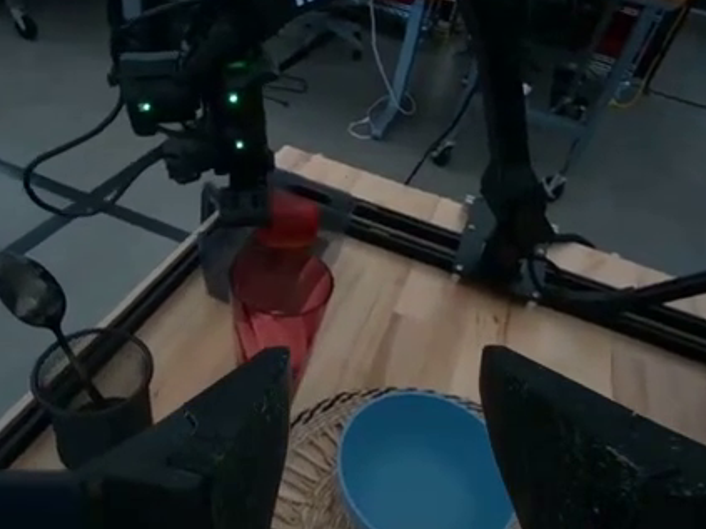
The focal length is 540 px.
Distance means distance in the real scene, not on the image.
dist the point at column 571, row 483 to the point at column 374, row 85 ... 373.7 cm
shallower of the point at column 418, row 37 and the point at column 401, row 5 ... the point at column 418, row 37
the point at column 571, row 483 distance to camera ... 7.3 cm
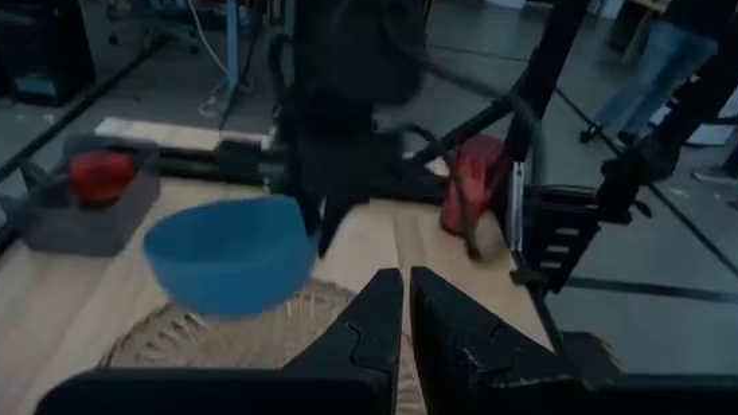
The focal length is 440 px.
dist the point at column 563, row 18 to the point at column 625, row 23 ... 537.1 cm
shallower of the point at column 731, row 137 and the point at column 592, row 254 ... the point at column 592, row 254
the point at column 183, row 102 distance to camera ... 298.5 cm
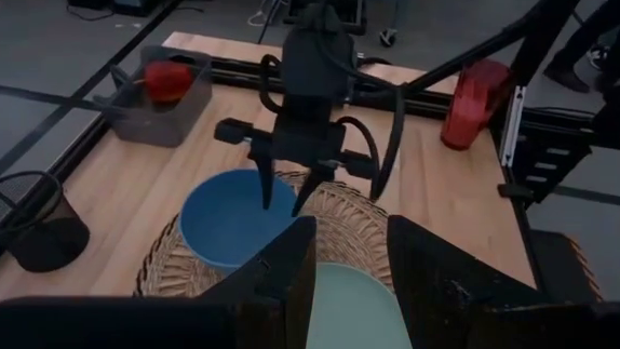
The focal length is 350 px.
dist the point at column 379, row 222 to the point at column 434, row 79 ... 31.8 cm
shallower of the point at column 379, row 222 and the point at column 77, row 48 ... the point at column 379, row 222
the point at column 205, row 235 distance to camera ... 42.9 cm
